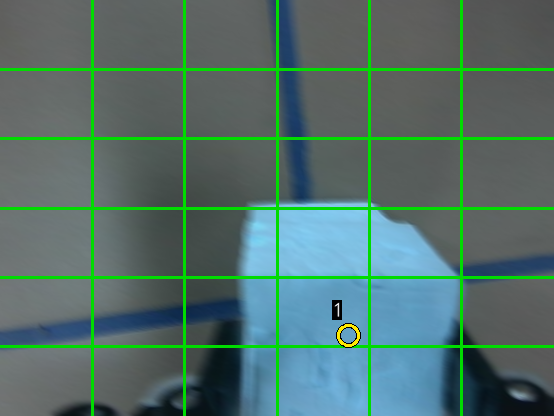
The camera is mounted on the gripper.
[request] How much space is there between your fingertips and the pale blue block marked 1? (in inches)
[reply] 0.8
